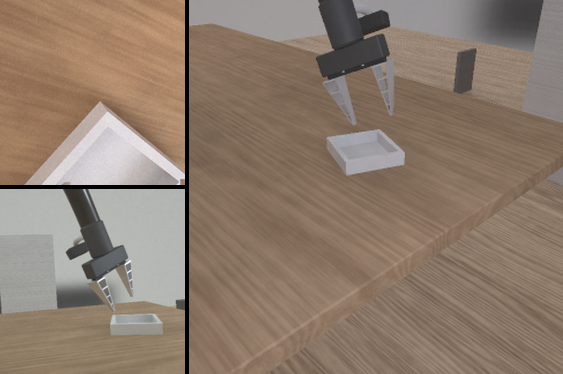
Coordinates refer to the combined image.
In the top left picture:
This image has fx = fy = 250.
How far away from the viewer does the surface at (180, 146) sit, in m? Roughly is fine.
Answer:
0.21
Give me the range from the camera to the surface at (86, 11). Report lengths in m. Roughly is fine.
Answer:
0.16
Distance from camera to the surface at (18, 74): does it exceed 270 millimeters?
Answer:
no
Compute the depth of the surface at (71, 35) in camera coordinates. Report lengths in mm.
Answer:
161
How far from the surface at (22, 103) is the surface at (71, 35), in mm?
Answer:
54
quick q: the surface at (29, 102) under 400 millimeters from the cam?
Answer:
yes
